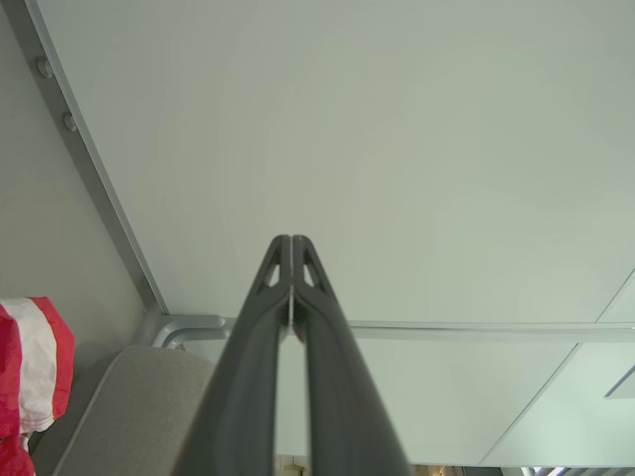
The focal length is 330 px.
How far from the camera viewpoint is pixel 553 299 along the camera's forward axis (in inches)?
32.95

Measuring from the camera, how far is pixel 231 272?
79.8 centimetres

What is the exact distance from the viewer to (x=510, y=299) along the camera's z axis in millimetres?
840

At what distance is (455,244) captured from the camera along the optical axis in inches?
28.75

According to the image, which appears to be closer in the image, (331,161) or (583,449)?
(331,161)

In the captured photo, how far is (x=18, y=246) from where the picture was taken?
19.31 inches

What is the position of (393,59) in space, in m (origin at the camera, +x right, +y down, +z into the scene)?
(0.118, -0.274, 0.495)

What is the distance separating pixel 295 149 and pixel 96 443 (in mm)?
597

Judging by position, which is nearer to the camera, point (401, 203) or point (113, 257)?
point (401, 203)

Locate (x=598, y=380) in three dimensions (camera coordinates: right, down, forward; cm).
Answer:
(84.5, 42.9, 102.7)

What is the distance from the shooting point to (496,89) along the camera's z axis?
52.0 centimetres

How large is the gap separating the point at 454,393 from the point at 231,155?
105.8cm

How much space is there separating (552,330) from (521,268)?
0.860ft

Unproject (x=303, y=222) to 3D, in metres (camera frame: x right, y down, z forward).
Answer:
(-0.028, -0.035, 0.699)

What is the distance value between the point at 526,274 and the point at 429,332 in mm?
281

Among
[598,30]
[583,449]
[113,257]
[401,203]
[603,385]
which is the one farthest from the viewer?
[583,449]

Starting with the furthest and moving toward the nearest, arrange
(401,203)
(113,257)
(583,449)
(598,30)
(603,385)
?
(583,449) → (603,385) → (113,257) → (401,203) → (598,30)

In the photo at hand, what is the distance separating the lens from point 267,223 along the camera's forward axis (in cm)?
70.1

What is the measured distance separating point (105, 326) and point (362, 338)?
2.228 ft

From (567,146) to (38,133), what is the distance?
944mm

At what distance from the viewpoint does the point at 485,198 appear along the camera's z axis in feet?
2.130

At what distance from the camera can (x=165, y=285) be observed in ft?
2.730

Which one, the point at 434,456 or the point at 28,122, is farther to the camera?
the point at 434,456
